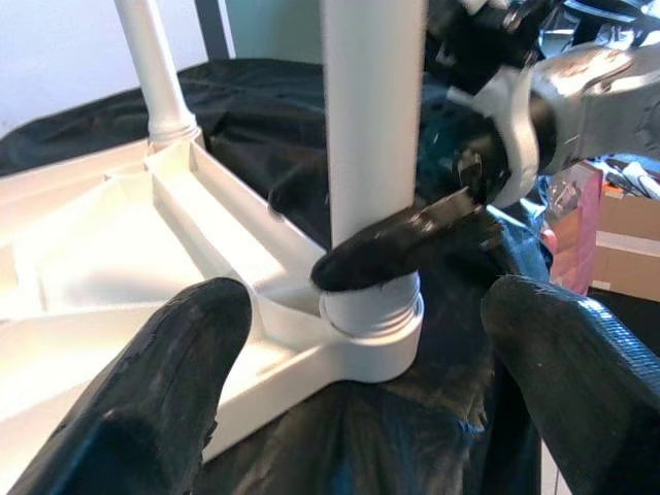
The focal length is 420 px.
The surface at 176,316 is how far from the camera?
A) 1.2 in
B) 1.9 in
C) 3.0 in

C

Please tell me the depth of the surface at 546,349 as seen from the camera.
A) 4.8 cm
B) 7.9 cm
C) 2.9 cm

B

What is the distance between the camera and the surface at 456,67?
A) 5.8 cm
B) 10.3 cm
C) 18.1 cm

C

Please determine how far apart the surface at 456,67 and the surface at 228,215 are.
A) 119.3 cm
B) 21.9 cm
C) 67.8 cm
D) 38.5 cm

B

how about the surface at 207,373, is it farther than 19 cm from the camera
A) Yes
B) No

B

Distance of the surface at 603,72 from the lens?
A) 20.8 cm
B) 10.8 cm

A

